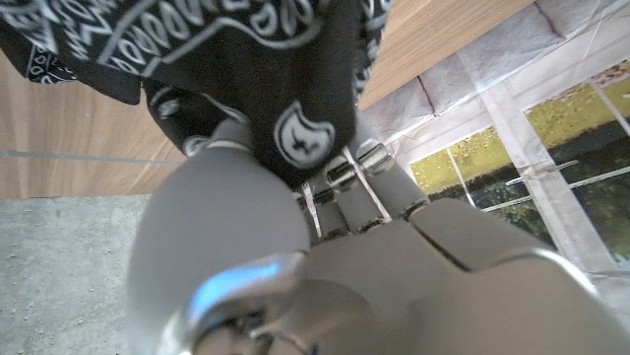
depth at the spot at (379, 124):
0.530 meters
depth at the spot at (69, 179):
0.466 meters
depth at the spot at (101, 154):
0.414 meters
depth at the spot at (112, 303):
0.567 meters
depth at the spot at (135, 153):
0.440 meters
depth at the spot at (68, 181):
0.473 meters
